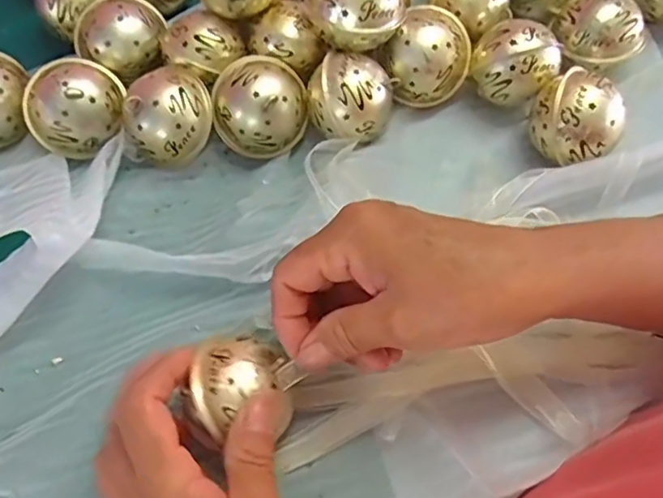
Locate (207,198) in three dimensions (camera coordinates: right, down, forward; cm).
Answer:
(-7.9, -3.2, 38.4)

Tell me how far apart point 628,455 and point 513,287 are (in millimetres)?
92

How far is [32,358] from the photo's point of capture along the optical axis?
331 mm

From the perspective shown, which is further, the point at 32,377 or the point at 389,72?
the point at 389,72

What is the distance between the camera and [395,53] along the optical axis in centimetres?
38.1

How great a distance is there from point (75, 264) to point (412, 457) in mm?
215

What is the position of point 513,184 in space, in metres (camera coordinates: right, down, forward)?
(0.105, -0.037, 0.346)

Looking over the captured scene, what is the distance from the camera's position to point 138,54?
0.394 metres

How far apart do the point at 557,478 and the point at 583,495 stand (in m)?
0.037

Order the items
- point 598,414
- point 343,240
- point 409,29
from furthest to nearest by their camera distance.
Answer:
point 409,29
point 598,414
point 343,240

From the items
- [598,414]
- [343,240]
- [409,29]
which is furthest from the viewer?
[409,29]

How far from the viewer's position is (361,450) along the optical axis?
1.006 feet

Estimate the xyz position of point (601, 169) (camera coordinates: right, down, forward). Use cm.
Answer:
(15.8, -4.6, 35.2)

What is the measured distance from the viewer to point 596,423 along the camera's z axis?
12.01 inches

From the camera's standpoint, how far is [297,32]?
379 millimetres

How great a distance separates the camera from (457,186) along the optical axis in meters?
0.363

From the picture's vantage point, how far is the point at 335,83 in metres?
0.356

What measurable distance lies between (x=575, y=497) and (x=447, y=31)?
272mm

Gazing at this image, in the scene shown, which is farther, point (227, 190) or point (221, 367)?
point (227, 190)

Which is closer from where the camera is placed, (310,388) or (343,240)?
(343,240)

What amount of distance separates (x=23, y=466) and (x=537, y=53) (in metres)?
0.364

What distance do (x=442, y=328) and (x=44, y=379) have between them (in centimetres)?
22.2

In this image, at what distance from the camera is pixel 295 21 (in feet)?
1.241
